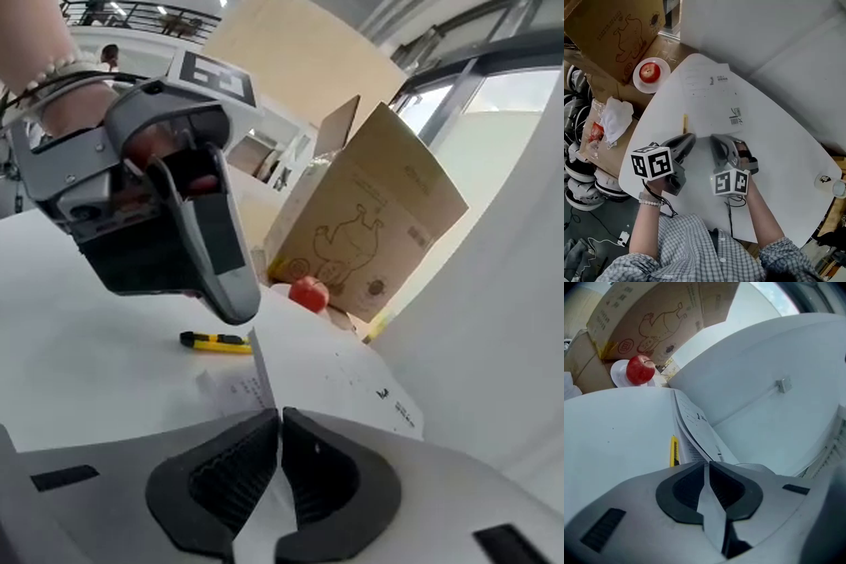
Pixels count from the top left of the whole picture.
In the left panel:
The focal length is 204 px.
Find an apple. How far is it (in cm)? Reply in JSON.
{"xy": [306, 293], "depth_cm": 37.4}
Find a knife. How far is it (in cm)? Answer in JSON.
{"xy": [216, 343], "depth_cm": 16.1}
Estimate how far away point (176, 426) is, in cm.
10.3
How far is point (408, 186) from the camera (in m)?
0.357
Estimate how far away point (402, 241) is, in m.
0.439
